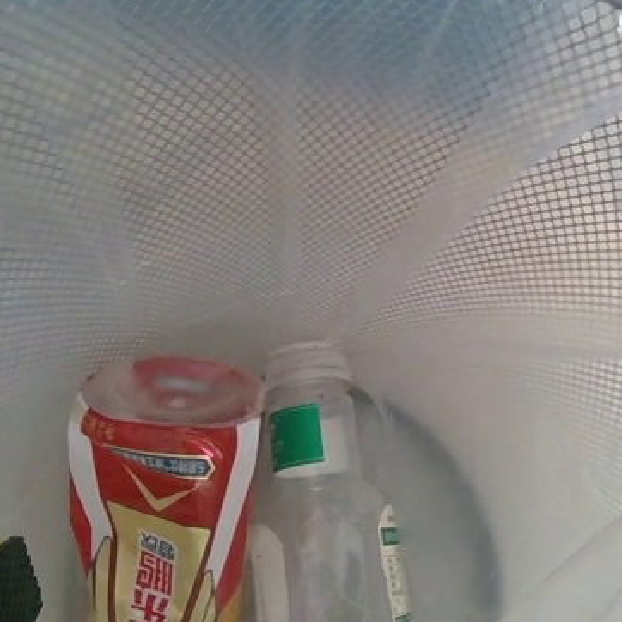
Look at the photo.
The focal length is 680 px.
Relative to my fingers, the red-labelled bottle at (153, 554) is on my left.
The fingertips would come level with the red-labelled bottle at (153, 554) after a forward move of 10 cm.
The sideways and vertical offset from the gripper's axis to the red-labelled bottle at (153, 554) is 7 cm to the left and 10 cm down.
